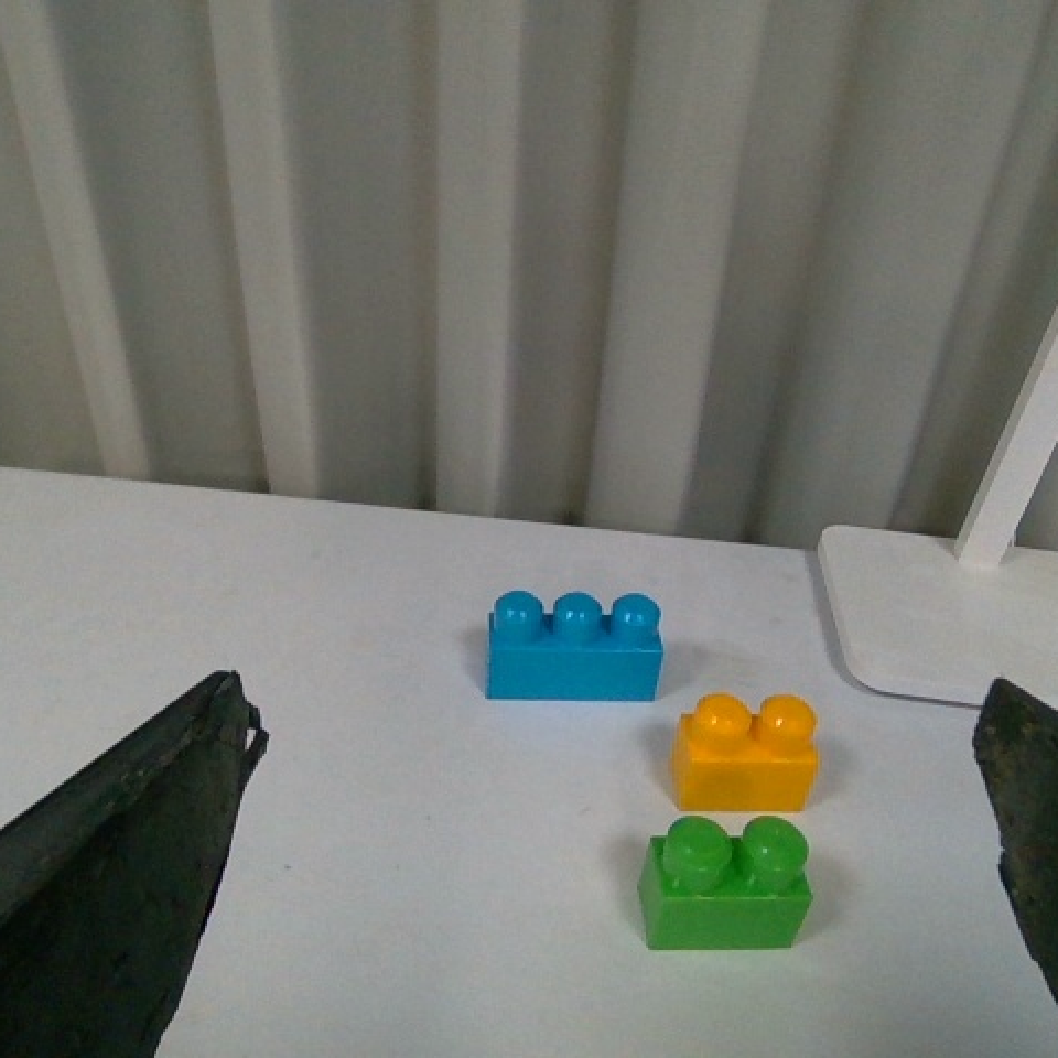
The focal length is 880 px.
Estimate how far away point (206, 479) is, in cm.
77.5
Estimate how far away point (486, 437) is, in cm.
68.7
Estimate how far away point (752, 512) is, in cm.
75.3
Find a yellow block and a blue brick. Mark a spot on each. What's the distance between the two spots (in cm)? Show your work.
Yellow block: at (739, 761), depth ≈ 42.2 cm
Blue brick: at (574, 651), depth ≈ 48.3 cm
Offset across the image ≈ 8.8 cm
Depth offset = 48.3 - 42.2 = 6.1 cm
Distance = √(offset across the image² + depth offset²) = √(8.8² + 6.1²) = 10.7 cm
